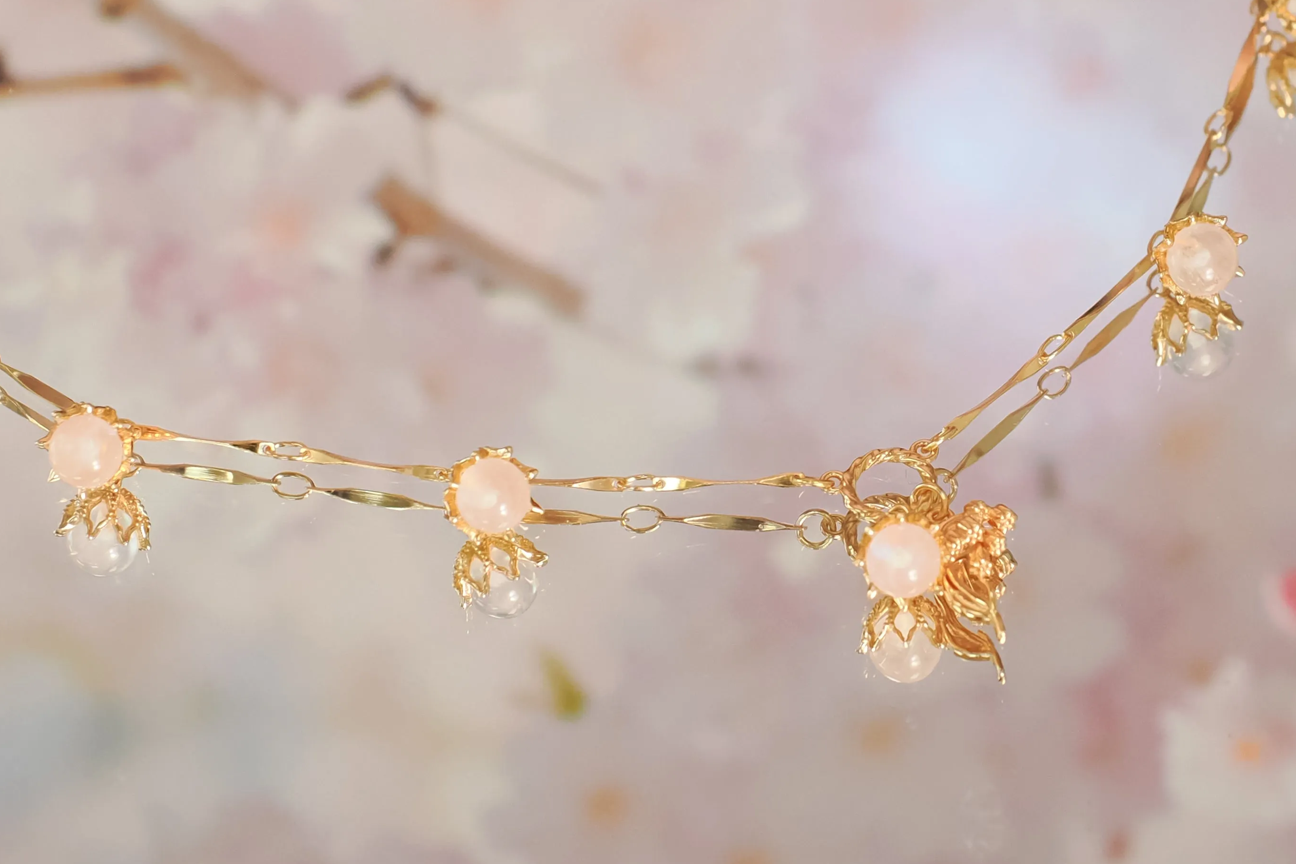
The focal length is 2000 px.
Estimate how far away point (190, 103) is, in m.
0.206
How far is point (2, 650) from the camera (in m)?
0.206
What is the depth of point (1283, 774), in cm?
20.9
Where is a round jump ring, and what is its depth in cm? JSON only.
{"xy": [872, 463], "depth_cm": 17.1}
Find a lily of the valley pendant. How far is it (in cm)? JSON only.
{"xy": [96, 487], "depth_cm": 17.3}
